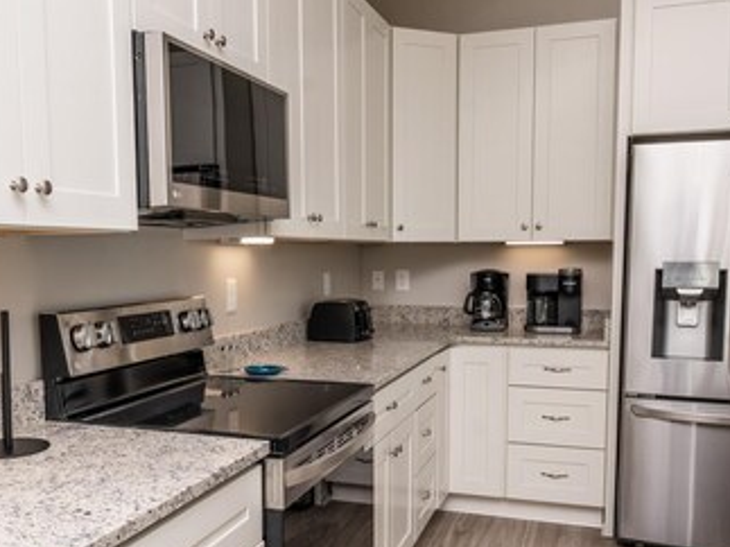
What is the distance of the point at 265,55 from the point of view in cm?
229

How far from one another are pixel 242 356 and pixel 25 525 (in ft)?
5.73

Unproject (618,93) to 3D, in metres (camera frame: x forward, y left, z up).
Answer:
(3.40, -1.06, 0.75)

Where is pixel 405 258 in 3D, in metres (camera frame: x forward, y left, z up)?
(4.25, -0.21, 0.07)

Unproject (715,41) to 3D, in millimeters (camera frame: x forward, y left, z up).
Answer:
(3255, -1388, 915)

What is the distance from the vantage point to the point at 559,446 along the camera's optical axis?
11.5 feet

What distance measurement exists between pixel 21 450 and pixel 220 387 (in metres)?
0.81

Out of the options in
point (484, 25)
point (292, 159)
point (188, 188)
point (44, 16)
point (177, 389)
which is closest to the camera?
point (44, 16)

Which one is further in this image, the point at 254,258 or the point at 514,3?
the point at 514,3

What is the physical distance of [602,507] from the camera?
3468mm

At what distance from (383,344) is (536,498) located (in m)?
1.04

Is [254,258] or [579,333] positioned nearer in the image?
[254,258]

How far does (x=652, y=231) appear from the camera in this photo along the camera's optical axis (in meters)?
3.17

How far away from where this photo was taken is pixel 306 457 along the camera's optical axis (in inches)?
67.7

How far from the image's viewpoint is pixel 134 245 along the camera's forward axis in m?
2.18

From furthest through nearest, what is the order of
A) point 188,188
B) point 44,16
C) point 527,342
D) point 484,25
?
point 484,25, point 527,342, point 188,188, point 44,16

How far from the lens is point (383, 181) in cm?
357

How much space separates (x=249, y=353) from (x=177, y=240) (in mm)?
642

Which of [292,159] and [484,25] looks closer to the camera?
[292,159]

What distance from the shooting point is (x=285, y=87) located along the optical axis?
96.1 inches

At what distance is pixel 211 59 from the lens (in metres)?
1.81

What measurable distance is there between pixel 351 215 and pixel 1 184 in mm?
1949

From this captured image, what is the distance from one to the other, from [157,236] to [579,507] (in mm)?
2350
